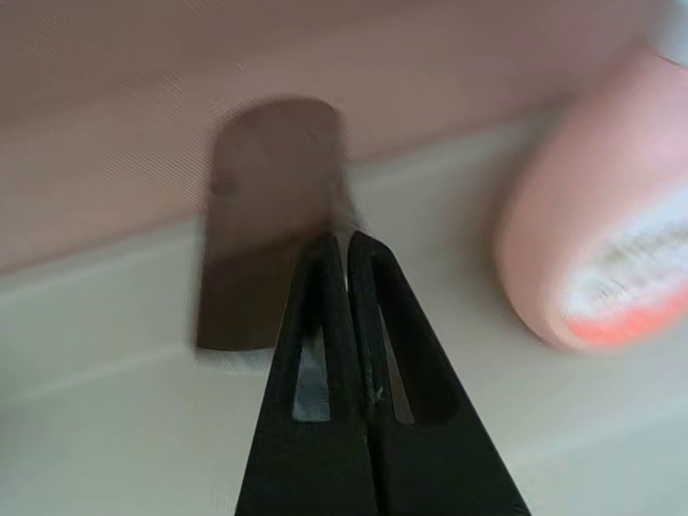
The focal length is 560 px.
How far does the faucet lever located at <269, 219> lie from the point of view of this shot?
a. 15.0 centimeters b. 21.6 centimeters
a
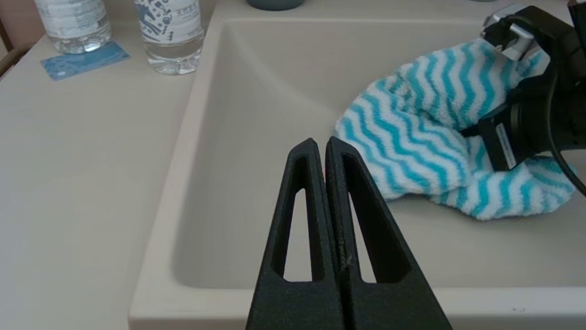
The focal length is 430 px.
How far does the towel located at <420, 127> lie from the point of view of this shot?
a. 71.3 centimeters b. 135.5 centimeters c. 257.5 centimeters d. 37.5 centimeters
d
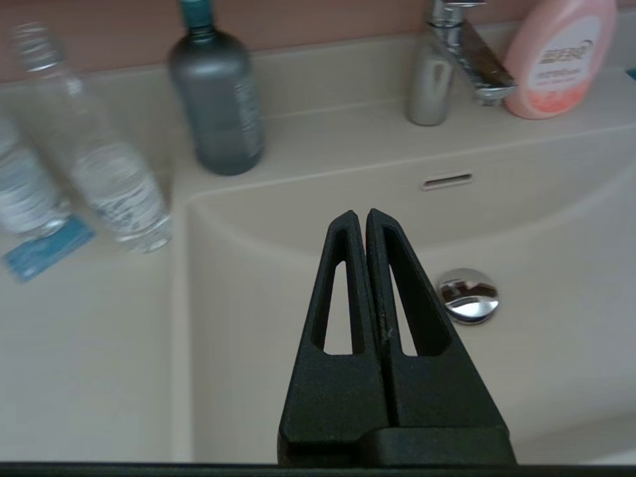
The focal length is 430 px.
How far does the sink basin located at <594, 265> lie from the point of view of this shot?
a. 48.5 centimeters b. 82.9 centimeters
a
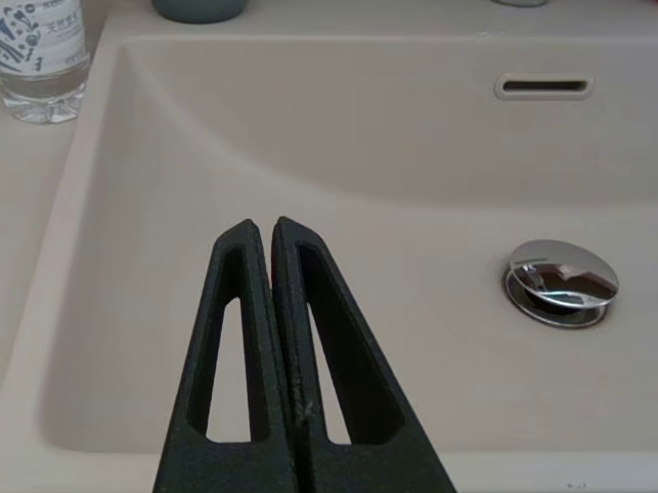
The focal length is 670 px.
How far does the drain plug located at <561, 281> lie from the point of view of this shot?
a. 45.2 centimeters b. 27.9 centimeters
a
